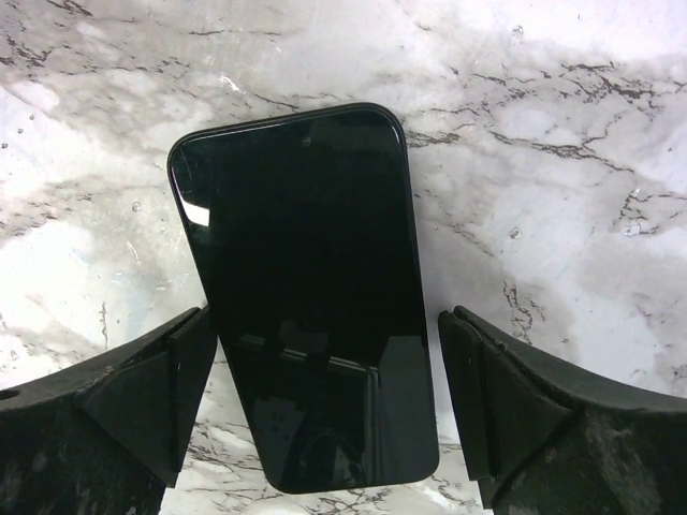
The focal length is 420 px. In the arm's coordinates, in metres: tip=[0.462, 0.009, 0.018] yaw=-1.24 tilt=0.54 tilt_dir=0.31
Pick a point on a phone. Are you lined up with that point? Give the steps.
Phone: pixel (294, 203)
Going straight down, the gripper lands at: (330, 315)
Error right in the picture ~ -0.010 m
Error up in the picture ~ 0.042 m
Picture right, in the arm's axes = (cos(yaw), sin(yaw)) = (cos(-1.24), sin(-1.24)) = (0.325, -0.946)
Picture up, in the arm's axes = (-sin(yaw), cos(yaw)) = (0.946, 0.325)
Move = error right * picture right + error up * picture up = -0.010 * (0.325, -0.946) + 0.042 * (0.946, 0.325) = (0.036, 0.023) m
Goal = tip + move = (0.462, 0.009) + (0.036, 0.023) = (0.498, 0.032) m
Length of the move = sqrt(0.036**2 + 0.023**2) = 0.043 m
Lined up (within 0.02 m)? 0.043 >= 0.02, so no
